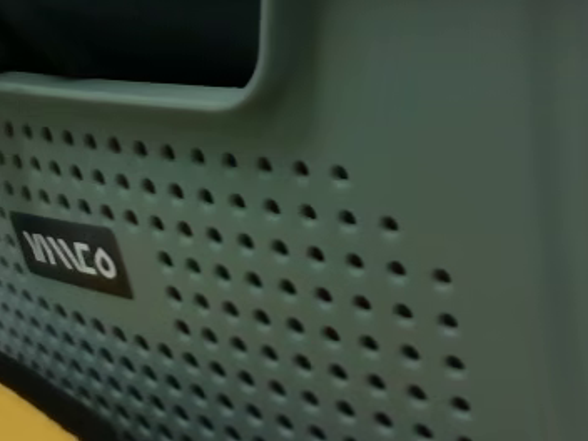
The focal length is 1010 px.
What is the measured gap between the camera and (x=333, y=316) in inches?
12.54

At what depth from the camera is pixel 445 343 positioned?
299 mm

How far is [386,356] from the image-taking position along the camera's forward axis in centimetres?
31.4

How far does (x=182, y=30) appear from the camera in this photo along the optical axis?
13.09 inches

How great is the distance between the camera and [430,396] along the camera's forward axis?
1.022 ft

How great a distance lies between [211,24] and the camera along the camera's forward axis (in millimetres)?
330
